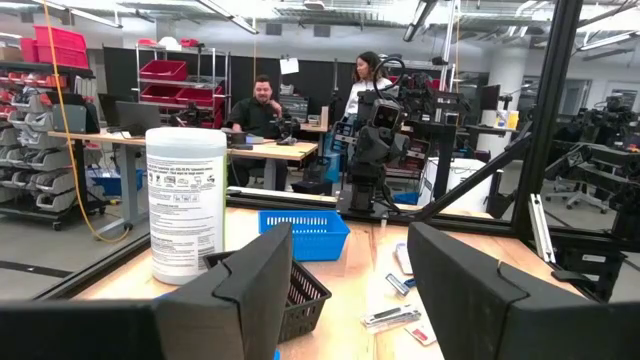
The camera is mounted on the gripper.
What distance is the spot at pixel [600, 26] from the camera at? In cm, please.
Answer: 385.4 cm.
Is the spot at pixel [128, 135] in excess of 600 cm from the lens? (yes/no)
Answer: No.
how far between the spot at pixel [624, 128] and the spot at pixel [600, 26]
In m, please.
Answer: 3.151 m.
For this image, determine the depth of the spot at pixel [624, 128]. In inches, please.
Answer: 68.2 in.
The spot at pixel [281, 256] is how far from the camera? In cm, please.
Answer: 8.8 cm.
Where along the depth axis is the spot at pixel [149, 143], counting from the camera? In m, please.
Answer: 0.417 m.
